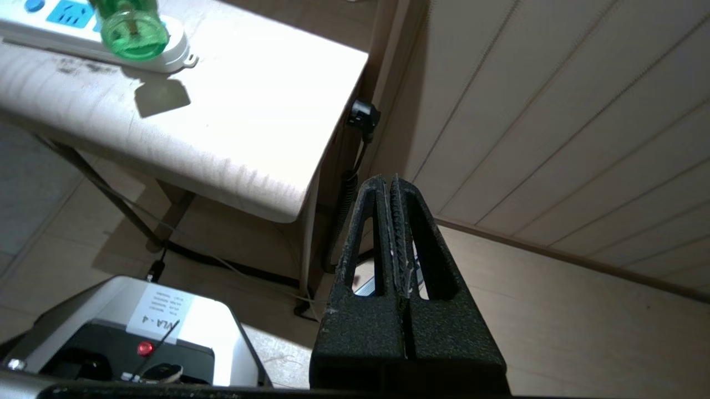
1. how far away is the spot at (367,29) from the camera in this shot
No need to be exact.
426 millimetres
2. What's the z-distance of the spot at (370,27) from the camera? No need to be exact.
427 millimetres
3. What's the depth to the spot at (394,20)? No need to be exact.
370 millimetres
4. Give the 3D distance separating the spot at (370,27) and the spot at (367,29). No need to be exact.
5 millimetres
